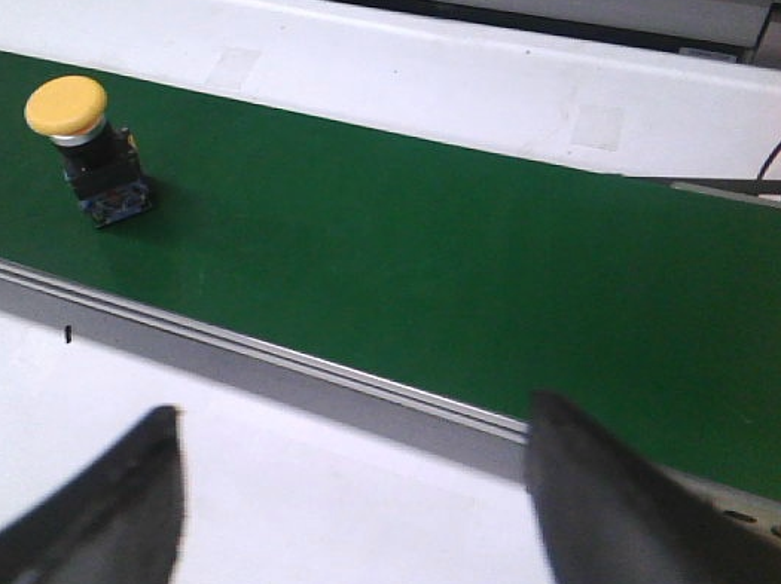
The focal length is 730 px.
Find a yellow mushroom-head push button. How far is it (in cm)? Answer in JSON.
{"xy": [64, 109], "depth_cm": 33.1}
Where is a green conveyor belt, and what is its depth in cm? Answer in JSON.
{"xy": [478, 278], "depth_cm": 35.3}
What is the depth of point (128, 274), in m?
0.37
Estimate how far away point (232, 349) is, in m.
0.36
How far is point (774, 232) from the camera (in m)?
0.35
